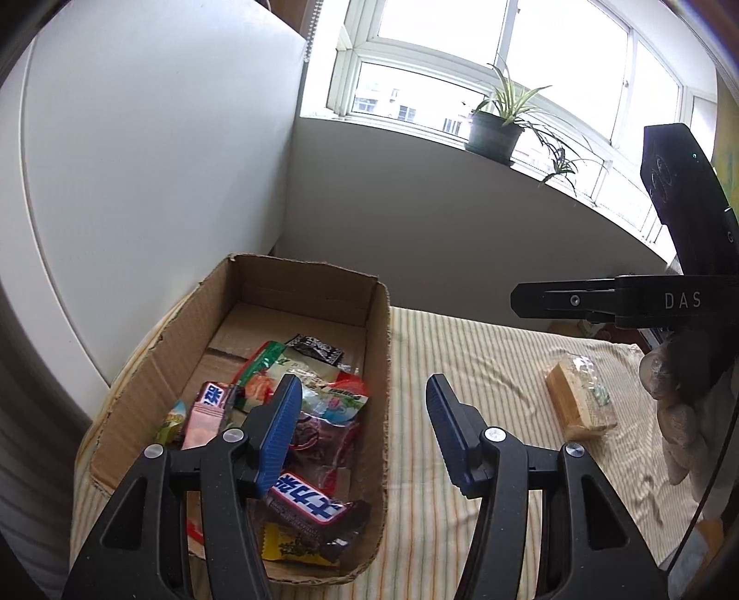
Input: How much further from the lens than pixel (x=193, y=133) is pixel (x=264, y=173), in cm? Number only.
Output: 25.9
